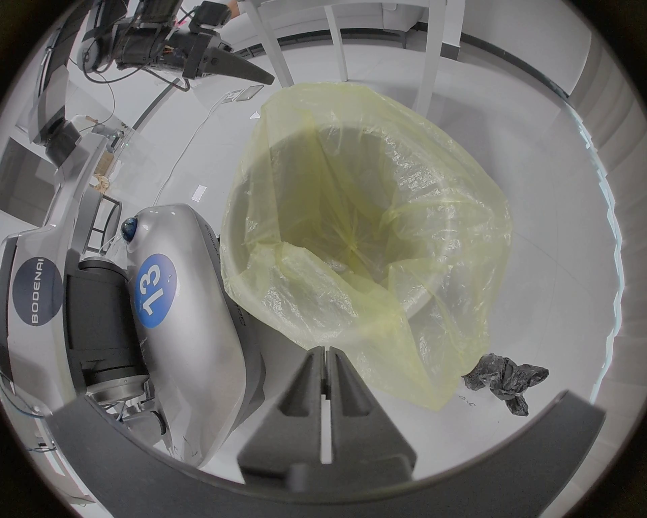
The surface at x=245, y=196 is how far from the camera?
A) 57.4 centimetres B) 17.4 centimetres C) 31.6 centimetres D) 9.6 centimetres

B

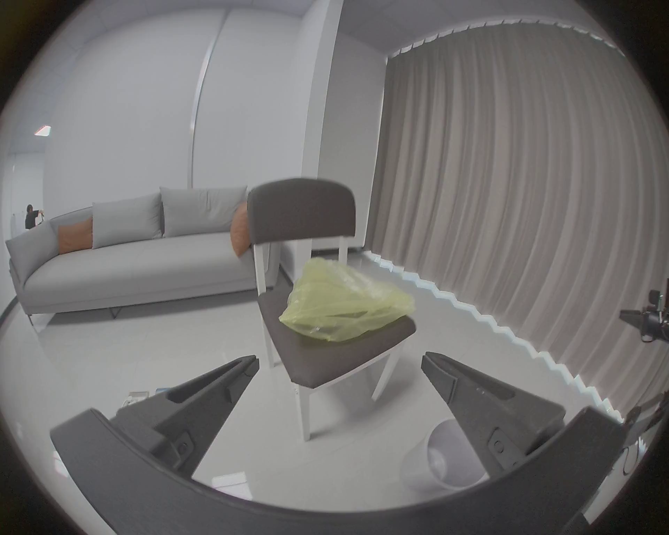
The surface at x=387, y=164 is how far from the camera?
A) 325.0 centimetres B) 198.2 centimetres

B

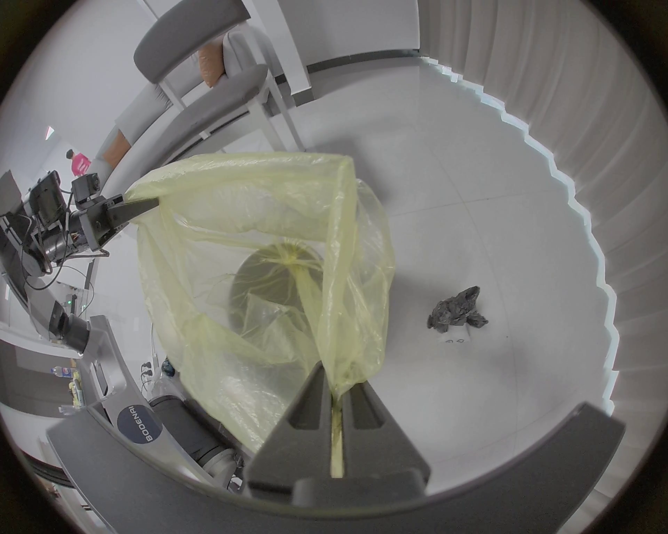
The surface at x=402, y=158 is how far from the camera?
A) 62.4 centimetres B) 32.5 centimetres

A

